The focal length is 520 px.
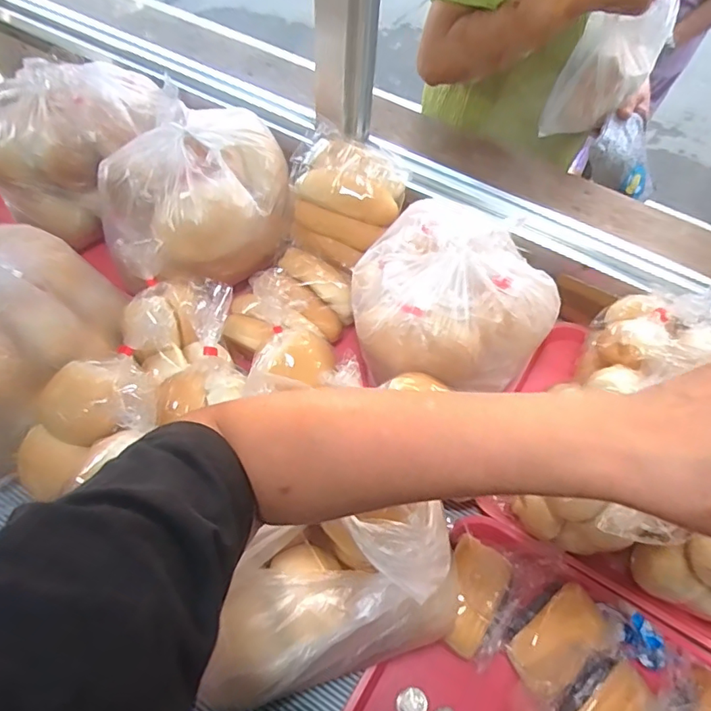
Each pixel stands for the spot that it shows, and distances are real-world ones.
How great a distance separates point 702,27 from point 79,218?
155.3 centimetres

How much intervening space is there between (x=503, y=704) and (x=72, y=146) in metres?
0.806

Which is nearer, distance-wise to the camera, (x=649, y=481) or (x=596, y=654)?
(x=649, y=481)

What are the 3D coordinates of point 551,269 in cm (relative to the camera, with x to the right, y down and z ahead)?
(25.8, -11.4, 67.7)

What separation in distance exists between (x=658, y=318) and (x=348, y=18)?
1.625 feet

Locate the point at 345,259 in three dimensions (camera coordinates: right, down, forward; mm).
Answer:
(-13, -132, 709)

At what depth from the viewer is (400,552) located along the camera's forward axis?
14.10 inches

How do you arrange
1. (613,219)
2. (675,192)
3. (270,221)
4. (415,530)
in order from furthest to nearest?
(675,192), (613,219), (270,221), (415,530)

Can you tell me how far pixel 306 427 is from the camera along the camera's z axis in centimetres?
27.8

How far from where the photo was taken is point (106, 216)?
0.658 metres

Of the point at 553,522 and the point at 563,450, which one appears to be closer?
the point at 563,450

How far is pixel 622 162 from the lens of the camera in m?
0.874

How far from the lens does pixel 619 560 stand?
1.810 feet

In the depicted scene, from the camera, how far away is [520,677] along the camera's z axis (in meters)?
0.484

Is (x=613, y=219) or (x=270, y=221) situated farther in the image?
(x=613, y=219)

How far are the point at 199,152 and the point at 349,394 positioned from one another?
49.7 cm

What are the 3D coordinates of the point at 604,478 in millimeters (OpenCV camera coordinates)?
(110, 54, 229)

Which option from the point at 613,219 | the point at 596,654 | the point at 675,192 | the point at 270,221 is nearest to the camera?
the point at 596,654

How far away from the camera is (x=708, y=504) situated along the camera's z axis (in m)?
0.216

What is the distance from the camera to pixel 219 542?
228 millimetres

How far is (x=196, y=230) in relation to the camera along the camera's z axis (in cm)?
62.1

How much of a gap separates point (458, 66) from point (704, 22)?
3.017 feet

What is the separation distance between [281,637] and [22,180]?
2.221 ft
